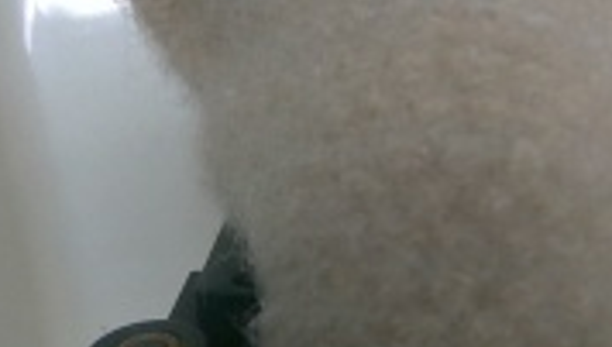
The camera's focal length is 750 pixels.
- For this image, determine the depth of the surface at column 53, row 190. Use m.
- I'd estimate 0.135 m.
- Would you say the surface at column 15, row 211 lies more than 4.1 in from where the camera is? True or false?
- true
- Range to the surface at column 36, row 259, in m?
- Approximately 0.135 m.
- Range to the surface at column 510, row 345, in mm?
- Approximately 62 mm.
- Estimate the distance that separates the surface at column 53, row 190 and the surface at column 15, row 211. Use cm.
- ~0.7 cm
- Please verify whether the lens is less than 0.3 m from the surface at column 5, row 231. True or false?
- true
